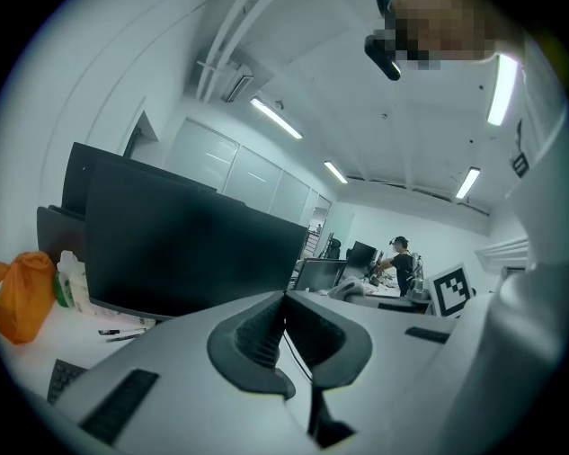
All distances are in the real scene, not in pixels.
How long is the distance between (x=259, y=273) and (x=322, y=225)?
5.048 metres

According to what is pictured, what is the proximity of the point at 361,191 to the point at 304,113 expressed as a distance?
10.882ft

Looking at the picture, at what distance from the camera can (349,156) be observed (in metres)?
3.613

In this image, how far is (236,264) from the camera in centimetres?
31.0

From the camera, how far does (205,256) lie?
10.50 inches

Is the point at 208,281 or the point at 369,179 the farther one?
the point at 369,179

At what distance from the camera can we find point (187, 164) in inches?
79.16

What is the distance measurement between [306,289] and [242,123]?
10.403 ft

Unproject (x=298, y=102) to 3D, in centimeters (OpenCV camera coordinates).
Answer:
(30.9, -262.8, 226.4)

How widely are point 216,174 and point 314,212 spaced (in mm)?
3208

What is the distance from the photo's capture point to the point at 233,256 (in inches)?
11.86

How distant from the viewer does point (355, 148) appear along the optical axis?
3148 millimetres

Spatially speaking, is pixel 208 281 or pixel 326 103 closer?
pixel 208 281

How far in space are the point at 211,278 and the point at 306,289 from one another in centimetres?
72.9

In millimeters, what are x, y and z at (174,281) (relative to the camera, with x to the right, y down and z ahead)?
(-237, 116, 236)

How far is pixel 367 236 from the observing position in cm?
418.5

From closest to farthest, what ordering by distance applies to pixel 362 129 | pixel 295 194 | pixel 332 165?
pixel 362 129
pixel 332 165
pixel 295 194

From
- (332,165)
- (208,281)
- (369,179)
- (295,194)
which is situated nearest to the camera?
(208,281)

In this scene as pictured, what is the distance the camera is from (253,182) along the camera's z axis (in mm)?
2939

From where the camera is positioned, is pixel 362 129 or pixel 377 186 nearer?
pixel 362 129

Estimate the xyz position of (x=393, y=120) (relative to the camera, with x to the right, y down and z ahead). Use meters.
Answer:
(2.026, -1.994, 1.723)

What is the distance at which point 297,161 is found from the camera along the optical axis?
11.584 ft

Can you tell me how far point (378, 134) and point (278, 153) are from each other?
2.368 m
